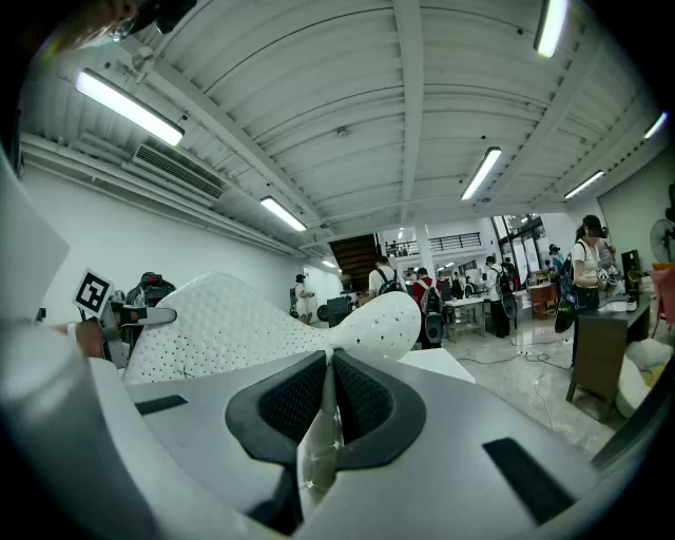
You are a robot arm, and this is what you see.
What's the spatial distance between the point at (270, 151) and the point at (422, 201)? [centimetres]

284.2 cm

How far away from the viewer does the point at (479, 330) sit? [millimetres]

2684 mm

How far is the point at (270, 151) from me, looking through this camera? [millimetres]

1508 mm

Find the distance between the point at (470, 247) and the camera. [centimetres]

538.0 cm

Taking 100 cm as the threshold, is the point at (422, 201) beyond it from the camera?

yes

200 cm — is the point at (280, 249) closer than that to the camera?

no

